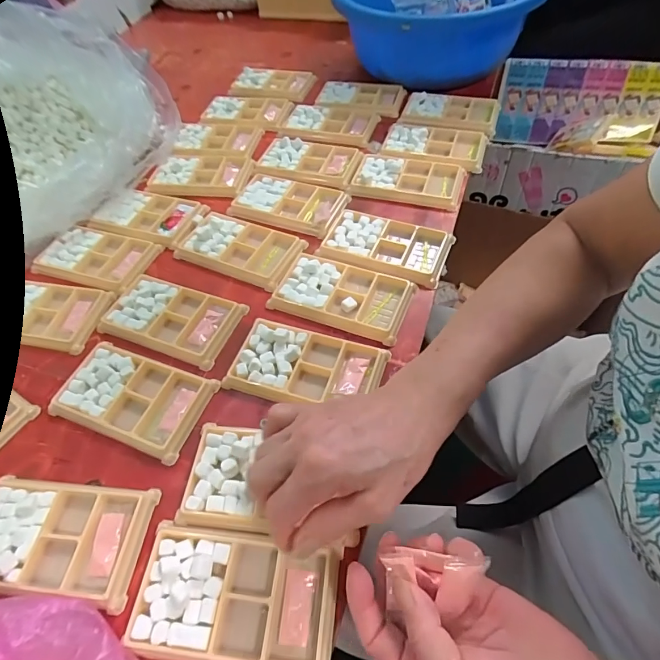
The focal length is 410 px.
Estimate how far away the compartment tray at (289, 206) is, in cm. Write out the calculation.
Edges: (227, 213), (350, 199)
Actual size ≈ 15.4 cm
Size in pixels = √((350 - 227)² + (213 - 199)²) = 124 px
Distance from the camera = focal length · actual size / size in pixels = 410 · 15.4 / 124 = 50.9 cm
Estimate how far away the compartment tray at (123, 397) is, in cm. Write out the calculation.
Edges: (73, 372), (195, 425)
Actual size ≈ 12.1 cm
Size in pixels = √((195 - 73)² + (425 - 372)²) = 133 px
Distance from the camera = focal length · actual size / size in pixels = 410 · 12.1 / 133 = 37.3 cm
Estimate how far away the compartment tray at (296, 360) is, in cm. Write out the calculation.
Edges: (238, 351), (377, 387)
Actual size ≈ 13.1 cm
Size in pixels = √((377 - 238)² + (387 - 351)²) = 144 px
Distance from the camera = focal length · actual size / size in pixels = 410 · 13.1 / 144 = 37.3 cm
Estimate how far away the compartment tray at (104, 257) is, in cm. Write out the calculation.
Edges: (30, 269), (163, 248)
Actual size ≈ 15.8 cm
Size in pixels = √((163 - 30)² + (269 - 248)²) = 135 px
Distance from the camera = focal length · actual size / size in pixels = 410 · 15.8 / 135 = 48.0 cm
